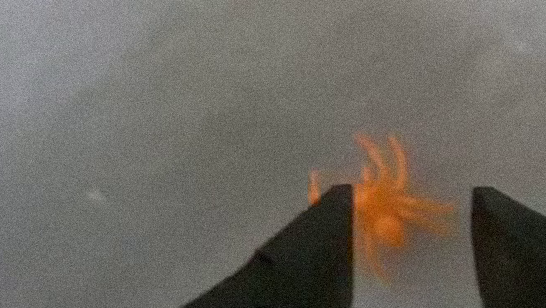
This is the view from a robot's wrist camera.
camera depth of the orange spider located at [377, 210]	12.4 cm
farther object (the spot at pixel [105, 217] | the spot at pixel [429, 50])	The spot at pixel [105, 217]
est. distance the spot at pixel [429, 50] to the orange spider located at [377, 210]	3.9 cm
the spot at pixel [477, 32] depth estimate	11.3 cm
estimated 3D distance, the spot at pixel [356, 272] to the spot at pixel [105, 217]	6.2 cm
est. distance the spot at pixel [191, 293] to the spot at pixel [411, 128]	6.7 cm
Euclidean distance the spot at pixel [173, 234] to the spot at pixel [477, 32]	8.6 cm
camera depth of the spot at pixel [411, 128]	11.9 cm
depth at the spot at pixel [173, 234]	13.6 cm
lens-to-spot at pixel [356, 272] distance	12.7 cm
